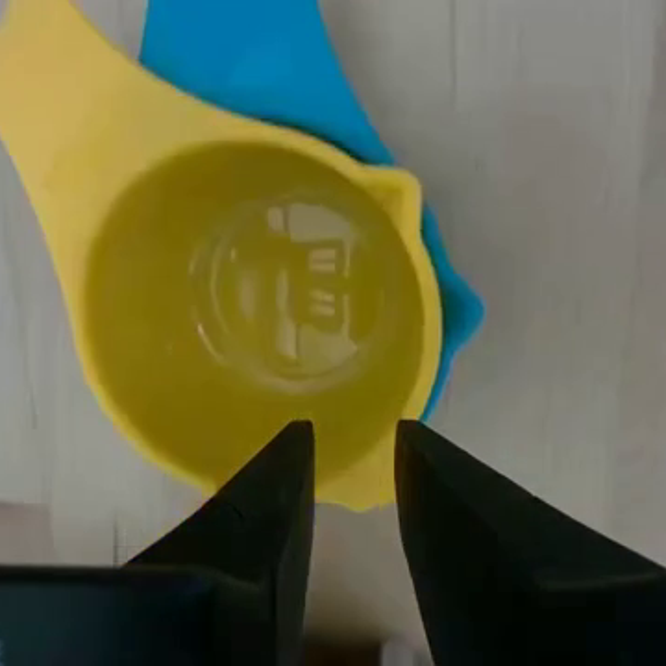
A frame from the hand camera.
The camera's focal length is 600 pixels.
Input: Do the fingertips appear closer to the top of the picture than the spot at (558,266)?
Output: No.
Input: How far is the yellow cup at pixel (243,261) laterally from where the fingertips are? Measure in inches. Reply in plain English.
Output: The left/right gap between the gripper fingers and the yellow cup at pixel (243,261) measures 1in left.
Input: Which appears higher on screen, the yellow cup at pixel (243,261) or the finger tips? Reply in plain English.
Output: In the image, the yellow cup at pixel (243,261) appears higher than the finger tips.
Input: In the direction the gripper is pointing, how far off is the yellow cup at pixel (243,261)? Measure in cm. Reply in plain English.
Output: Measured along the approach axis, the fingertips are short of the yellow cup at pixel (243,261) by 6cm.
